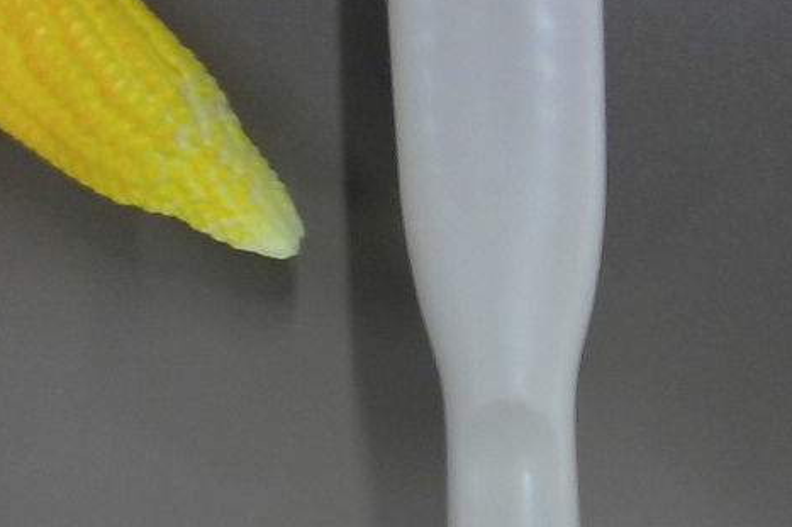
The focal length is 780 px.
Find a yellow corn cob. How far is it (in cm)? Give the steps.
Position in the image: (21, 26)
Opposite edges: (53, 161), (152, 14)
Size in pixels = sqrt((152 - 53)**2 + (161 - 14)**2) = 177 px
Real size ~ 4.2 cm
Depth = focal length * real size / size in pixels = 780 * 4.2 / 177 = 18.5 cm
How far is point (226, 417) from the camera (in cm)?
22.5
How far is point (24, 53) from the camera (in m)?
0.17
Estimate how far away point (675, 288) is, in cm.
21.2
